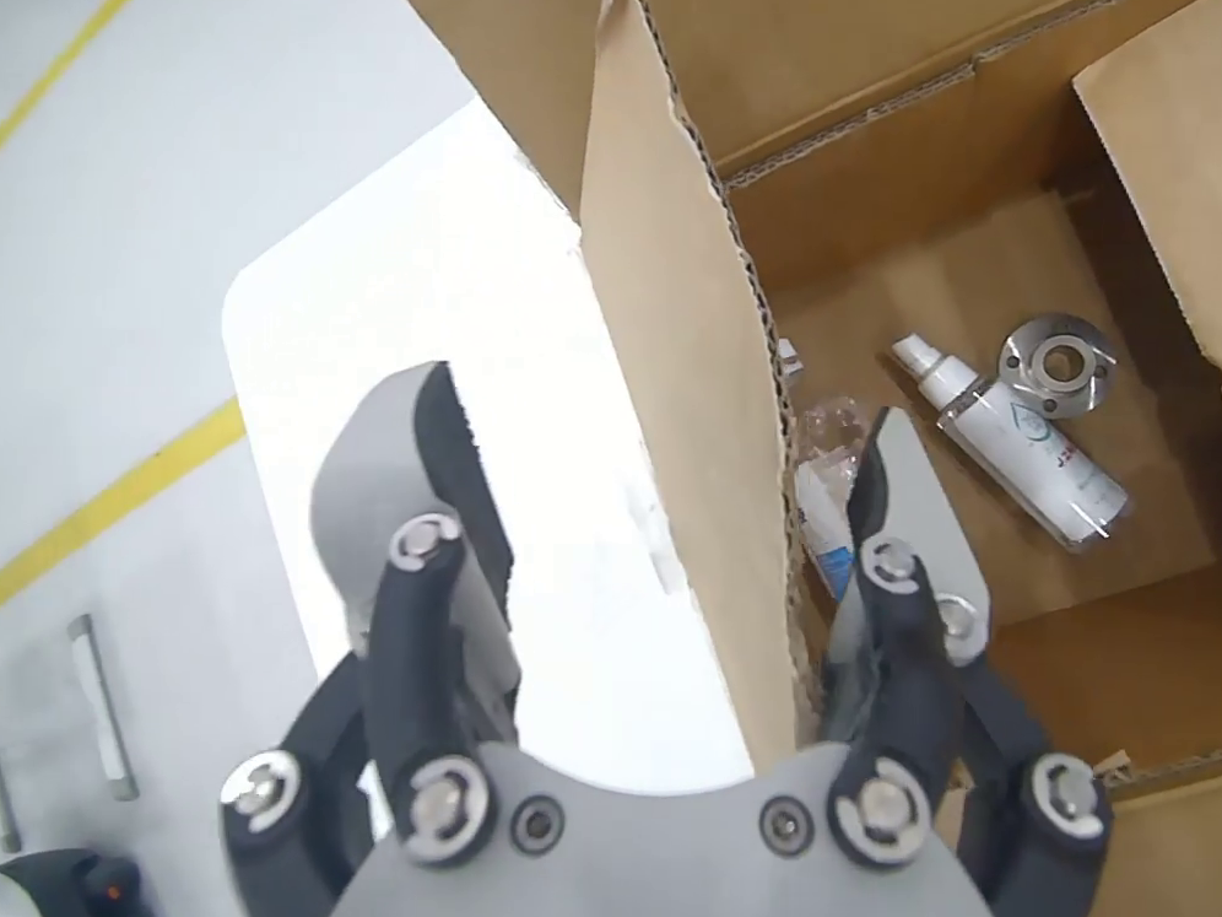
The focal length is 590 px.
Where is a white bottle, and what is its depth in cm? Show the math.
Pixel: (1015, 444)
Edge pixels: (900, 340), (1111, 533)
Size in pixels = √((1111 - 900)² + (533 - 340)²) = 286 px
Actual size ≈ 13.6 cm
Depth = focal length × actual size / size in pixels = 590 × 13.6 / 286 = 28.1 cm
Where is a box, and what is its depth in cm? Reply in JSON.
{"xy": [1129, 43], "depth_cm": 19.8}
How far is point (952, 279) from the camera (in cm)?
32.8
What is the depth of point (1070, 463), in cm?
27.8
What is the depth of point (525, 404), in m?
0.417
